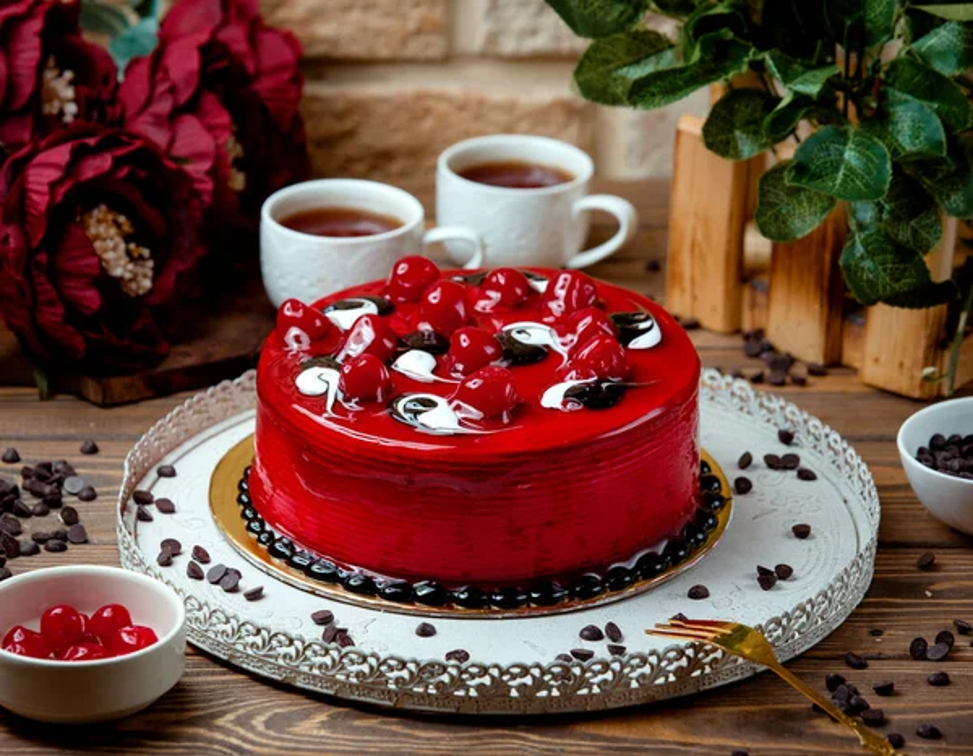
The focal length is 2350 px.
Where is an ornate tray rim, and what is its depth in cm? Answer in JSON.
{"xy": [519, 675], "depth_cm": 94.7}
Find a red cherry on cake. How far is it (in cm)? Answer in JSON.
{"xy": [599, 360], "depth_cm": 103.9}
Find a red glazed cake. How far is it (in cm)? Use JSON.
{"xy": [479, 437], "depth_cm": 100.2}
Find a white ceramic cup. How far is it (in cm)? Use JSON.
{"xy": [344, 253], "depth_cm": 123.8}
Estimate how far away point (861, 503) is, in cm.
109.3
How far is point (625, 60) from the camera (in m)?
1.196
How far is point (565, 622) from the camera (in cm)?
99.9
